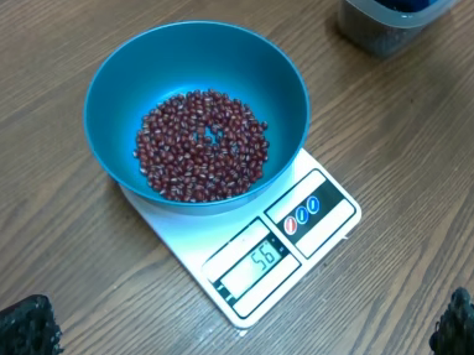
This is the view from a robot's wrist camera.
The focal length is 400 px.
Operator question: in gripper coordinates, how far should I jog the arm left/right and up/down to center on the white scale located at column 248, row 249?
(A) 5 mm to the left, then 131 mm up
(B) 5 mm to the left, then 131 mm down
B

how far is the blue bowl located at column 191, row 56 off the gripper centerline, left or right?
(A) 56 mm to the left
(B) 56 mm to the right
A

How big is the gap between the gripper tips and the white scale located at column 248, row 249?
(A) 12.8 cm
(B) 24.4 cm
B

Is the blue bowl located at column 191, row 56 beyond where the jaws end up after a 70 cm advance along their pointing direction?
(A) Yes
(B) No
B

